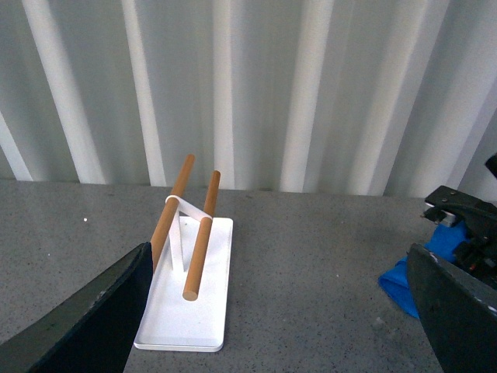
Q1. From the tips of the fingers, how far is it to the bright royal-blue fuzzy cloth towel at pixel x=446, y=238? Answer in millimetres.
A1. It measures 331 millimetres.

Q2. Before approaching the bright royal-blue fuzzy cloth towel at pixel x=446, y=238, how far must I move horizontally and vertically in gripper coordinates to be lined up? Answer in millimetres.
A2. Move 217 millimetres to the right and 152 millimetres down.

